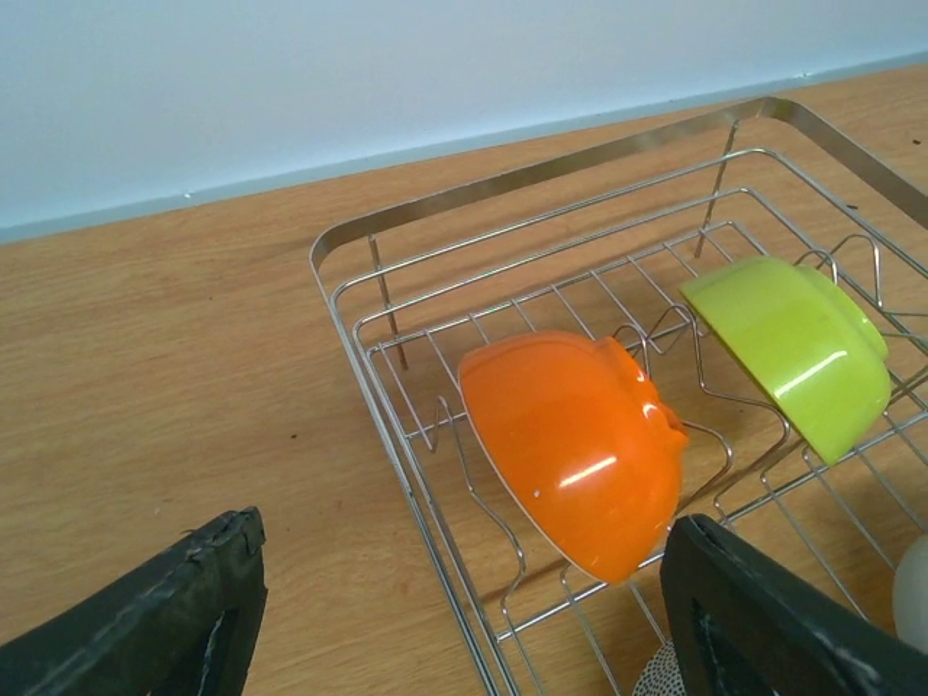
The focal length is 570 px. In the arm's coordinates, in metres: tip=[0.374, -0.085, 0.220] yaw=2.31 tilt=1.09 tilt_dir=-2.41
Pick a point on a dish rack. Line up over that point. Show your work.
Dish rack: pixel (582, 239)
Where the gripper would land: (457, 681)
Offset right in the image ≈ 0.088 m
Offset up in the image ≈ 0.288 m
Image right, in the arm's axes = (cos(yaw), sin(yaw)) = (cos(2.31), sin(2.31)) = (-0.674, 0.739)
Image up, in the arm's axes = (-sin(yaw), cos(yaw)) = (-0.739, -0.674)
Move = offset right × image right + offset up × image up = 0.088 × (-0.674, 0.739) + 0.288 × (-0.739, -0.674) = (-0.272, -0.129) m
Goal = tip + move = (0.374, -0.085) + (-0.272, -0.129) = (0.102, -0.214) m
Length of the move = √((-0.272)² + (-0.129)²) = 0.301 m
Lined up before the move (within 0.02 m)? 0.301 ≥ 0.02, so no
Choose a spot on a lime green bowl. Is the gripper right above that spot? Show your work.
Lime green bowl: pixel (806, 344)
Where the gripper would land: (457, 681)
Offset right in the image ≈ 0.148 m
Offset up in the image ≈ 0.118 m
Image right, in the arm's axes = (cos(yaw), sin(yaw)) = (cos(2.31), sin(2.31)) = (-0.674, 0.739)
Image up, in the arm's axes = (-sin(yaw), cos(yaw)) = (-0.739, -0.674)
Move = offset right × image right + offset up × image up = 0.148 × (-0.674, 0.739) + 0.118 × (-0.739, -0.674) = (-0.187, 0.030) m
Goal = tip + move = (0.374, -0.085) + (-0.187, 0.030) = (0.187, -0.055) m
Length of the move = √((-0.187)² + 0.030²) = 0.189 m
Lined up (within 0.02 m)? 0.189 ≥ 0.02, so no
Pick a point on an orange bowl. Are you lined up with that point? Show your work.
Orange bowl: pixel (574, 428)
Where the gripper would land: (457, 681)
Offset right in the image ≈ 0.042 m
Offset up in the image ≈ 0.073 m
Image right, in the arm's axes = (cos(yaw), sin(yaw)) = (cos(2.31), sin(2.31)) = (-0.674, 0.739)
Image up, in the arm's axes = (-sin(yaw), cos(yaw)) = (-0.739, -0.674)
Move = offset right × image right + offset up × image up = 0.042 × (-0.674, 0.739) + 0.073 × (-0.739, -0.674) = (-0.082, -0.018) m
Goal = tip + move = (0.374, -0.085) + (-0.082, -0.018) = (0.292, -0.103) m
Length of the move = √((-0.082)² + (-0.018)²) = 0.084 m
Lined up (within 0.02 m)? 0.084 ≥ 0.02, so no
